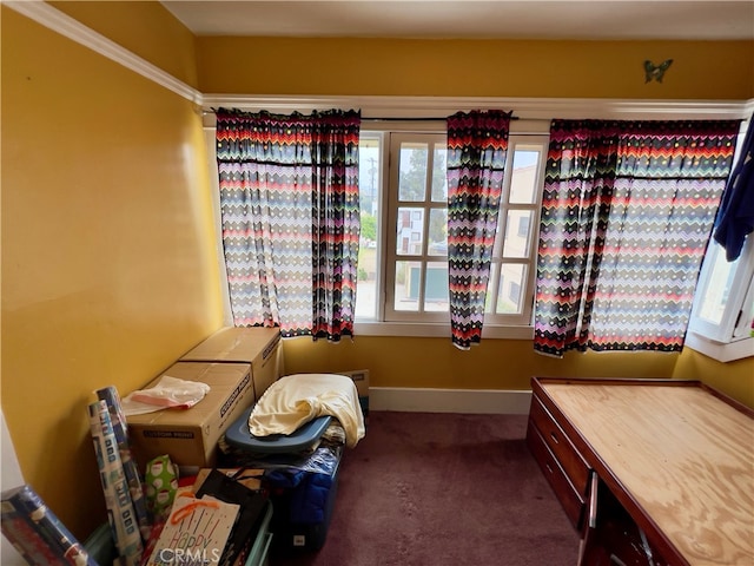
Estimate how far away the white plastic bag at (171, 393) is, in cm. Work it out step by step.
Opposite edges: (121, 400), (210, 388)
True size ≈ 36.0 cm
Apparent size = √((210 - 121)² + (400 - 388)²) = 90 px
Focal length ≈ 310 px
Depth = focal length × true size / apparent size = 310 × 36.0 / 90 = 124.0 cm
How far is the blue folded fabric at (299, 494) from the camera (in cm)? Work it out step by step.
Opposite edges: (265, 479), (334, 479)
True size ≈ 27.7 cm
Apparent size = 334 - 265 = 69 px
Depth = focal length × true size / apparent size = 310 × 27.7 / 69 = 124.4 cm
